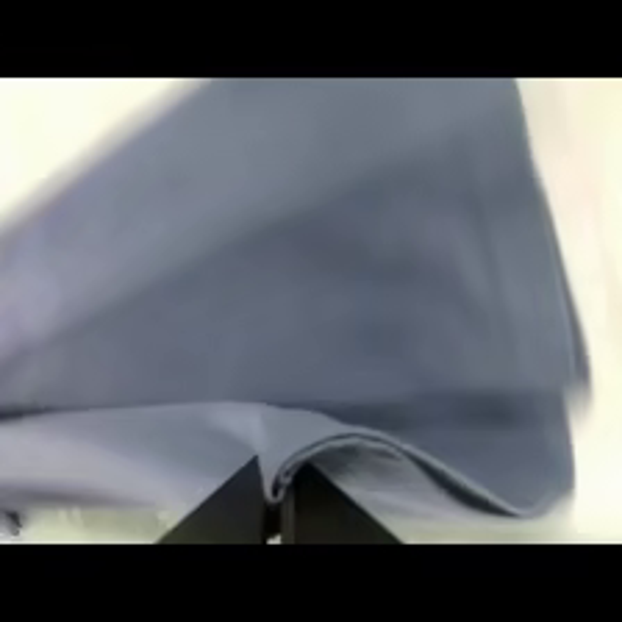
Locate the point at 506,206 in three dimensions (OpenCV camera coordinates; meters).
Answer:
(0.082, -0.048, 0.221)

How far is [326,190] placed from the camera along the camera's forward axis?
0.851ft

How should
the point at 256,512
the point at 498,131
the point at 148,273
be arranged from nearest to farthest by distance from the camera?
the point at 256,512
the point at 498,131
the point at 148,273

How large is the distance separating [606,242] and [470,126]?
0.061 meters

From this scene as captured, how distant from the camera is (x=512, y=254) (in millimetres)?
224

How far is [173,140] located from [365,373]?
0.480 ft

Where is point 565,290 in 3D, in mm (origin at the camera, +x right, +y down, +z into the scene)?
(98, -19, 213)

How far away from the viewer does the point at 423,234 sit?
0.241 m

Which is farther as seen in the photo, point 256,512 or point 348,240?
point 348,240

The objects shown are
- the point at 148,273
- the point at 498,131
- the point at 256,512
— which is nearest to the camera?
the point at 256,512

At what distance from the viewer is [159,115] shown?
12.25 inches

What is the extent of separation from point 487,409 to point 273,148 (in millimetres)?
139

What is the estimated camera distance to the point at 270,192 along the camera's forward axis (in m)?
0.275

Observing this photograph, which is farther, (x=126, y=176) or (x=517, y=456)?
(x=126, y=176)

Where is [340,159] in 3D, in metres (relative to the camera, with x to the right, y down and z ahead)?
(0.028, -0.074, 0.253)

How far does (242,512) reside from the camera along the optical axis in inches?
5.82

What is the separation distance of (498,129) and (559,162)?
25 mm

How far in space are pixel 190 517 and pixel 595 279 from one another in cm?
14.9

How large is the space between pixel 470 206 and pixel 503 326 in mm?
45

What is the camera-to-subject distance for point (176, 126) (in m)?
0.305

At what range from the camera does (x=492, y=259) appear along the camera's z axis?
0.750 feet

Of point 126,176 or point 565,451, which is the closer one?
point 565,451

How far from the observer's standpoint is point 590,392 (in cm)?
21.4
